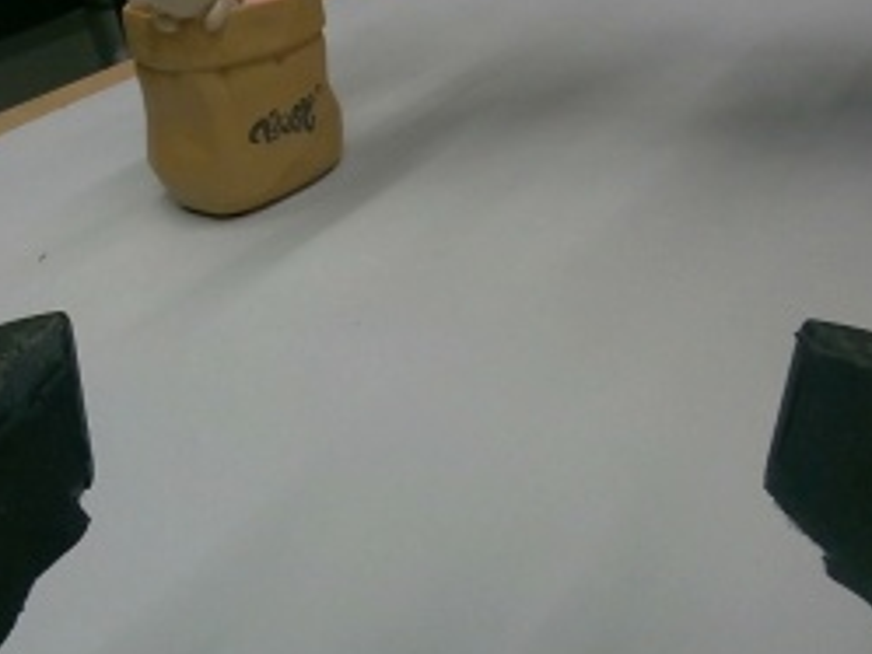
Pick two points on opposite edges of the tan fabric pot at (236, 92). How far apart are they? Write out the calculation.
Physical size ≈ 6.9 cm
Opposite edges: (225, 27), (258, 209)
Size in the image = √((258 - 225)² + (209 - 27)²) = 185 px
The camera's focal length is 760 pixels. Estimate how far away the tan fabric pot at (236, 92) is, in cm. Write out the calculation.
Distance from the camera = focal length × physical size / size in the image = 760 × 6.9 / 185 = 28.3 cm
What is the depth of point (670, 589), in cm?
16.6
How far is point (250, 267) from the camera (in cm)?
28.6
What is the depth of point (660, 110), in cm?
35.3
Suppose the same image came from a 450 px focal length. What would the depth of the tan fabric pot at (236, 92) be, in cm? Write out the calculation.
Distance from the camera = focal length × physical size / size in the image = 450 × 6.9 / 185 = 16.8 cm
